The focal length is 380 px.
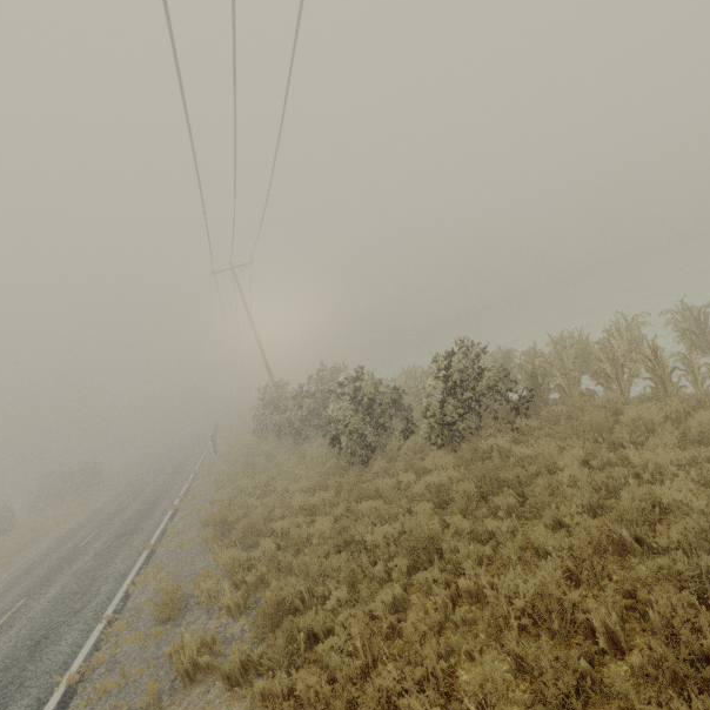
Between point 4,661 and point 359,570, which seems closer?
point 359,570

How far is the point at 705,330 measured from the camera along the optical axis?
10469 mm

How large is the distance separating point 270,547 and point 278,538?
102 cm

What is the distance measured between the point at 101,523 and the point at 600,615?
21037mm

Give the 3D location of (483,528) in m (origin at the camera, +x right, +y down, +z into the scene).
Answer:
(2.11, 2.85, 6.25)

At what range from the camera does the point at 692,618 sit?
3.50m

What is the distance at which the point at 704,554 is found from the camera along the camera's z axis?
169 inches

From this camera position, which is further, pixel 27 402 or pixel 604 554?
pixel 27 402

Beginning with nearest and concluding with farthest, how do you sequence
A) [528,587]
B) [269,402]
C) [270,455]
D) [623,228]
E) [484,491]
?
1. [528,587]
2. [484,491]
3. [270,455]
4. [269,402]
5. [623,228]

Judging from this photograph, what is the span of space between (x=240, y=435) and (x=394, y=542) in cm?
2354

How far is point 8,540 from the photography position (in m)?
23.8

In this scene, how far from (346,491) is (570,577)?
577 centimetres

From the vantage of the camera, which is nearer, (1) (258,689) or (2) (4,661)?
(1) (258,689)

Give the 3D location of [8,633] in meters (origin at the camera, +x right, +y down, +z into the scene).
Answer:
(-8.50, 6.83, 9.22)

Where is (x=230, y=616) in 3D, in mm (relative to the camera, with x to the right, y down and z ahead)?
(-2216, 4672, 6752)

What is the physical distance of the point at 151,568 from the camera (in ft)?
33.8

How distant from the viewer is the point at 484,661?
3811mm

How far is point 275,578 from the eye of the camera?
7.05 meters

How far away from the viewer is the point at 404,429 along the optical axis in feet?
40.1

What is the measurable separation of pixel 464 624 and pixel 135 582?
8874 mm

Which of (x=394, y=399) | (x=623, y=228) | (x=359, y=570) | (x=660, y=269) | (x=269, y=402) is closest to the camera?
(x=359, y=570)
